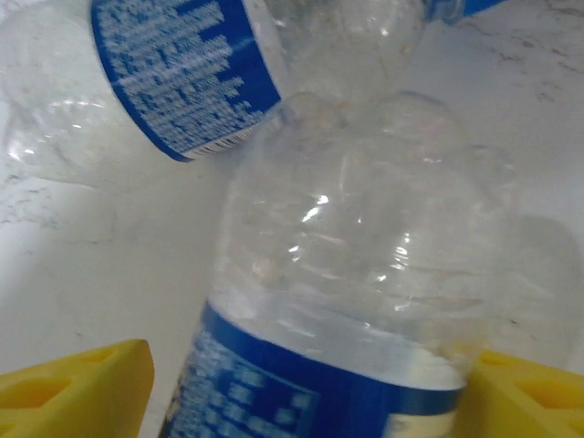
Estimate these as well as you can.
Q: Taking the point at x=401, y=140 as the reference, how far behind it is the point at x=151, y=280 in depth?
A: The point at x=151, y=280 sits 2.0 cm further back.
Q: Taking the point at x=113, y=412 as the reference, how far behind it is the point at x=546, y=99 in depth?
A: The point at x=546, y=99 sits 3.1 cm further back.
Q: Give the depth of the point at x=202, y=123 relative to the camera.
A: 9.9 cm.
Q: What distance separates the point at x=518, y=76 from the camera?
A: Roughly 11.2 cm.
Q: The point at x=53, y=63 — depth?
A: Approximately 9.8 cm.
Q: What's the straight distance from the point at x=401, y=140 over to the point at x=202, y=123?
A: Just about 6.4 cm.
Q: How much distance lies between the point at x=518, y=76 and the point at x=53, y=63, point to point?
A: roughly 13.7 cm
